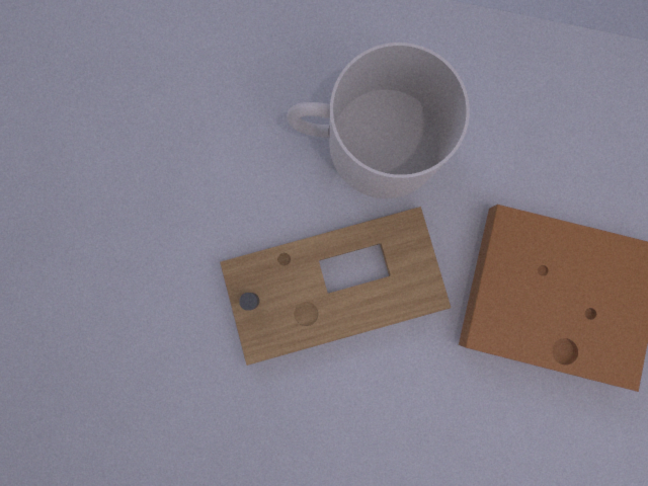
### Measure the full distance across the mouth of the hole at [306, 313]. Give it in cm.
1.9

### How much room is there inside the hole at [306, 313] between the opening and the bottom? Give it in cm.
0.4

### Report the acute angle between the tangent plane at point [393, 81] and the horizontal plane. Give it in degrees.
90

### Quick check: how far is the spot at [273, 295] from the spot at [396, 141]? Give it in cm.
16.5

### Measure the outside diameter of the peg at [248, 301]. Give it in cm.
1.4

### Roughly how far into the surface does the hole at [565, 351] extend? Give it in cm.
0.8

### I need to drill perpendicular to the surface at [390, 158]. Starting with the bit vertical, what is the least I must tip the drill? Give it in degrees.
0

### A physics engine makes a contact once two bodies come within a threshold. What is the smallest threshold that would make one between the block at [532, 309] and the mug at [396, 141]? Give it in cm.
5.5

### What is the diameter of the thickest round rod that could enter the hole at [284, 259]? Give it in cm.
1.1

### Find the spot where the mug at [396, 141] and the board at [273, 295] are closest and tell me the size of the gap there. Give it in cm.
1.3

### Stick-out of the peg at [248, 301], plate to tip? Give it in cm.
1.6

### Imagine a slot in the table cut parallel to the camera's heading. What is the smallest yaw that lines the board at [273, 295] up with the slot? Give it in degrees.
74

